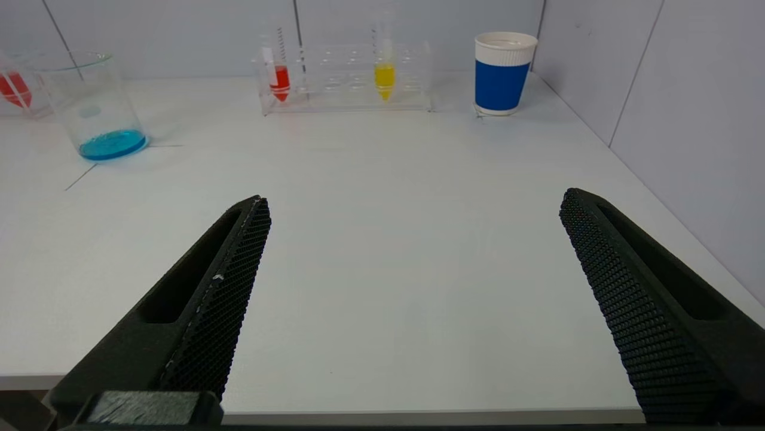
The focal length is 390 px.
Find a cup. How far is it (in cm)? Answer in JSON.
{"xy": [503, 46], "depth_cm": 46.6}
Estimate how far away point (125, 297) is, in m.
0.286
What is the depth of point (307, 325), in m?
0.265
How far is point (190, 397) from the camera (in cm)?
6.1
